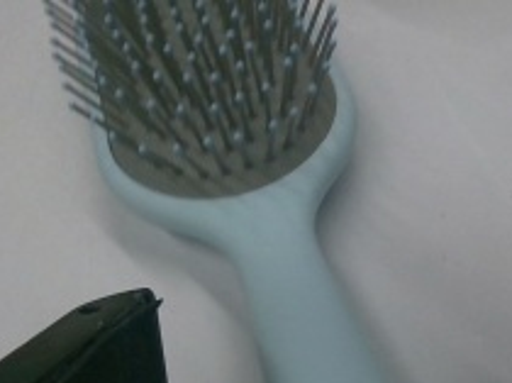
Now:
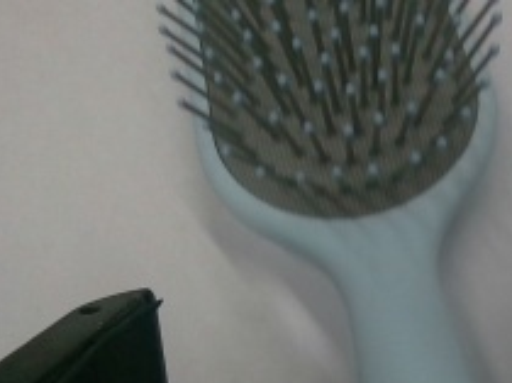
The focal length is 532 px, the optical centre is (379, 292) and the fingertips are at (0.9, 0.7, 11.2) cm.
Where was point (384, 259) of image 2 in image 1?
[268, 232]
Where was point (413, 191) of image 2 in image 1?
[286, 169]
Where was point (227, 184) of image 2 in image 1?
[123, 181]
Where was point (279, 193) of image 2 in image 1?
[168, 182]
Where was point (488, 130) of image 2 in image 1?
[346, 116]
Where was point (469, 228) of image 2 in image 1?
[348, 209]
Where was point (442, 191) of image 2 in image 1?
[311, 165]
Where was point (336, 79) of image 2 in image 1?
[204, 71]
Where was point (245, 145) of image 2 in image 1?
[131, 136]
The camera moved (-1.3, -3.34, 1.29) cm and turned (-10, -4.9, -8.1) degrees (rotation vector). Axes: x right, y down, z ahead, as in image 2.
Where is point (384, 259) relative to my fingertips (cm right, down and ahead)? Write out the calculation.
Same point in image 1: (268, 232)
Lens distortion: small
Without the rotation = (268, 232) rotated by (10, 4.9, 8.1) degrees = (328, 124)
Disparity in y = 124 - 259 = -135 px
Pixels from centre = 124 - 292 = -168 px
Depth = (focal length * move down - pixels from centre * move ahead) / disparity = (532 * (-3.34) - (-168) * 1.29) / (-135) = (-1776.88 - (-216.72)) / (-135) = -1560.16 / (-135) = 11.6 cm
Right of the camera = (x - centre x) * depth / focal length = (384 - 379) * 11.6 / 532 = 0.1 cm
Down from the camera = (y - centre y) * depth / focal length = (259 - 292) * 11.6 / 532 = -0.7 cm
From the fingertips = (right, down, depth) - fingertips = (0.1, -0.7, 11.6) - (0.9, 0.7, 11.2) = (-0.8, -1.4, 0.4) cm
Would the fingertips close on that exact spot? maybe
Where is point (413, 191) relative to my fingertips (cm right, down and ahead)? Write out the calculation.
Same point in image 1: (286, 169)
Lens distortion: small
Without the rotation = (286, 169) rotated by (10, 4.9, 8.1) degrees = (354, 59)
Disparity in y = 59 - 191 = -132 px
Pixels from centre = 59 - 292 = -233 px
Depth = (focal length * move down - pixels from centre * move ahead) / disparity = (532 * (-3.34) - (-233) * 1.29) / (-132) = (-1776.88 - (-300.57)) / (-132) = -1476.31 / (-132) = 11.2 cm
Right of the camera = (x - centre x) * depth / focal length = (413 - 379) * 11.2 / 532 = 0.7 cm
Down from the camera = (y - centre y) * depth / focal length = (191 - 292) * 11.2 / 532 = -2.1 cm
From the fingertips = (right, down, depth) - fingertips = (0.7, -2.1, 11.2) - (0.9, 0.7, 11.2) = (-0.2, -2.8, 0.0) cm
Would the fingertips close on that exact spot? no
